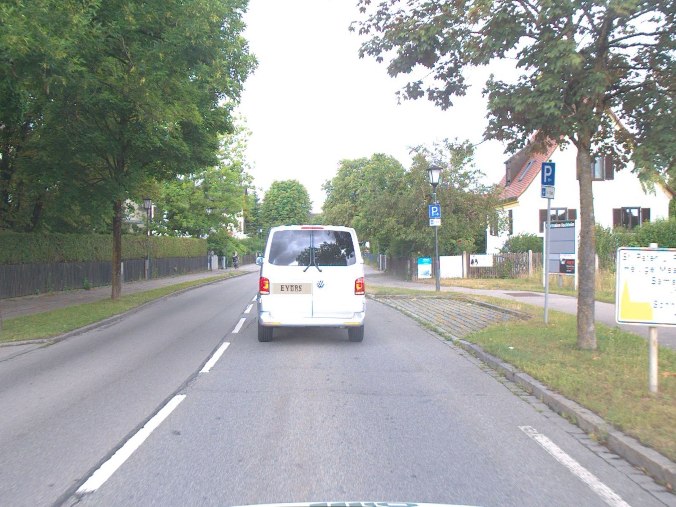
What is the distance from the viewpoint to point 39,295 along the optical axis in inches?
915

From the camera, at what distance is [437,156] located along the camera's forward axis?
31008 mm

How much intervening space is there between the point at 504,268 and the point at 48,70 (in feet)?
78.3

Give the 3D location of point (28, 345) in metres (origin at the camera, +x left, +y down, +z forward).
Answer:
(5.50, 1.56, 12.06)

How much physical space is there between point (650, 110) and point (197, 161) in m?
16.3

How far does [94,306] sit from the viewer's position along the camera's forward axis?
1975cm

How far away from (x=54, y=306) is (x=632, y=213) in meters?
33.9

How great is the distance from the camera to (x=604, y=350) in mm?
9692

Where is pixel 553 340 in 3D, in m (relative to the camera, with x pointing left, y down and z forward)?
(-3.30, 1.28, 10.52)

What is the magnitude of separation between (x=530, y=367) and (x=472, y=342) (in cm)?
262

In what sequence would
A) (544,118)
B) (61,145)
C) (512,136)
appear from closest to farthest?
(544,118)
(512,136)
(61,145)

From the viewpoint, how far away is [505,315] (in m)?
15.8

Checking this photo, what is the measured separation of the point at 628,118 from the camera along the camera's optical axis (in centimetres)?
1014

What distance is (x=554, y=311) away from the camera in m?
15.2

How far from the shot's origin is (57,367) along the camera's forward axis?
970cm

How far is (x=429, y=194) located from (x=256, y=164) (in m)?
24.4

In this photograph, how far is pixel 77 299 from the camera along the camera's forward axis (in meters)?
22.8

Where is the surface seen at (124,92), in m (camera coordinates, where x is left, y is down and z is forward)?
(4.76, -3.42, 15.10)

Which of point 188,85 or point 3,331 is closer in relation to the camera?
point 3,331

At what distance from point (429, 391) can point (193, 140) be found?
16893 mm

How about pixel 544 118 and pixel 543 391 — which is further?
pixel 544 118

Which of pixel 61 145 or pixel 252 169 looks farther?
pixel 252 169

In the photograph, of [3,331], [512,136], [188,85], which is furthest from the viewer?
[188,85]
